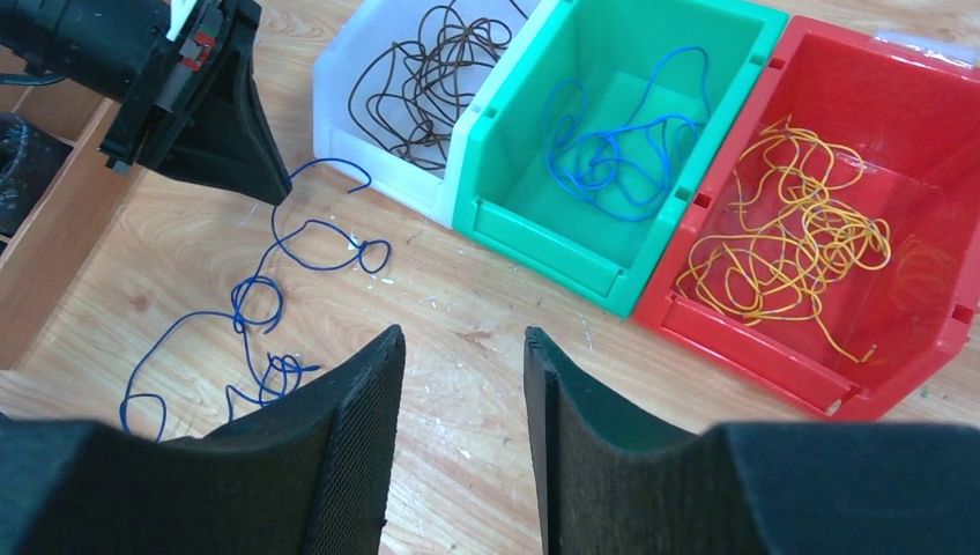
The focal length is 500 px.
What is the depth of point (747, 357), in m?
0.253
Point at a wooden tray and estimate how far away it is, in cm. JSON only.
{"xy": [49, 248], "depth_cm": 37.2}
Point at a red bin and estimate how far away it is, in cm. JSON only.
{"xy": [886, 101], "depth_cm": 26.7}
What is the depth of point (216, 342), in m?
0.352
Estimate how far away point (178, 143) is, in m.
0.279
